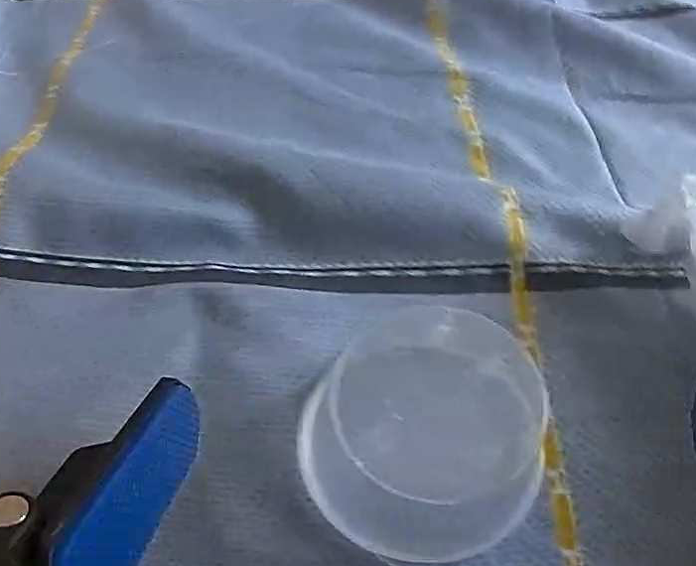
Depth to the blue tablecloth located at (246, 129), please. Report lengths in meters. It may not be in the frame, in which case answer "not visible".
0.194
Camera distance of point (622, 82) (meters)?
0.220
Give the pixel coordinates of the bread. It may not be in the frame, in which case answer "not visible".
not visible
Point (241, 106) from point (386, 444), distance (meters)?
0.124
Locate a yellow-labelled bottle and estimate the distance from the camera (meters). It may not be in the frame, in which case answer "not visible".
not visible
